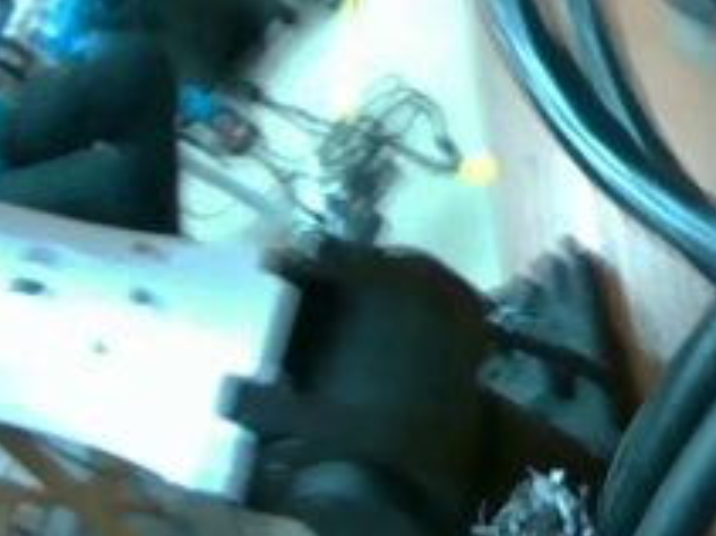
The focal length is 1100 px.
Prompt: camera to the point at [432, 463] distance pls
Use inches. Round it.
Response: 13 in.

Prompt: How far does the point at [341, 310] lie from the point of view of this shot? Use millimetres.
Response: 353 mm.

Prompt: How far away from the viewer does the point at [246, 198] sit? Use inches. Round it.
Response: 119 in.

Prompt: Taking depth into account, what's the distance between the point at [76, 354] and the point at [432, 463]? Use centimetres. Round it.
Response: 10 cm.

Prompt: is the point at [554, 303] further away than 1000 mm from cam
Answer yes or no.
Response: No.

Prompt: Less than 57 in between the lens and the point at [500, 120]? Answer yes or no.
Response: Yes.

